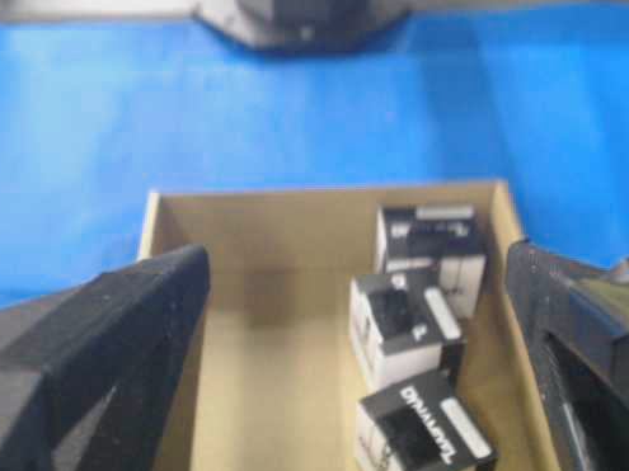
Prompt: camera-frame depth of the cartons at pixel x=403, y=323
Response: 0.446 m

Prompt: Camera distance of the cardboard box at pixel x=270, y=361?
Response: 0.495 m

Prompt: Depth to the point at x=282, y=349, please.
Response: 0.500 m

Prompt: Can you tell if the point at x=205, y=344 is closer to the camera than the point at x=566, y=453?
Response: No

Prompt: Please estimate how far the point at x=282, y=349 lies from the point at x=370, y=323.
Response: 0.074 m

